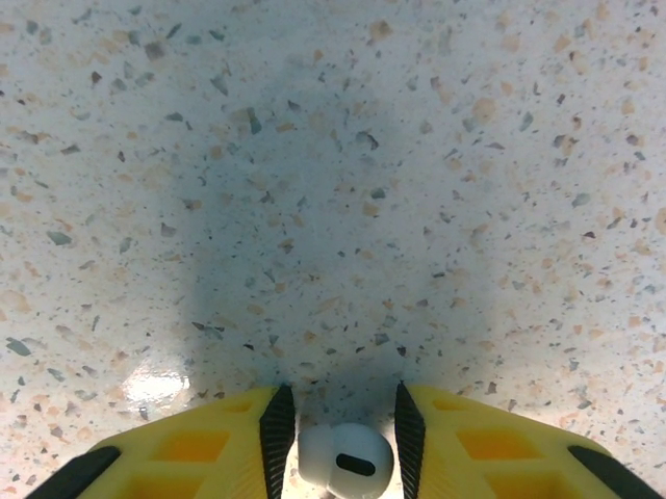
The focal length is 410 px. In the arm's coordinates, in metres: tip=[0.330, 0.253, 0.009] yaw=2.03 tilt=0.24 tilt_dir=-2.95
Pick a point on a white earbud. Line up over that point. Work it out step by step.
White earbud: at (346, 457)
Spot straight below the gripper: (340, 404)
Offset right in the image ≈ 0.000 m
Offset up in the image ≈ -0.007 m
Image right, in the arm's axes = (cos(yaw), sin(yaw)) = (cos(2.03), sin(2.03)) = (-0.443, 0.896)
Image up, in the arm's axes = (-sin(yaw), cos(yaw)) = (-0.896, -0.443)
Move = offset right × image right + offset up × image up = 0.000 × (-0.443, 0.896) + (-0.007) × (-0.896, -0.443) = (0.006, 0.003) m
New position = tip + move = (0.330, 0.253) + (0.006, 0.003) = (0.336, 0.256) m
Distance to move = √(0.006² + 0.003²) = 0.007 m
Lined up before the move (within 0.02 m)? 0.007 < 0.02, so yes
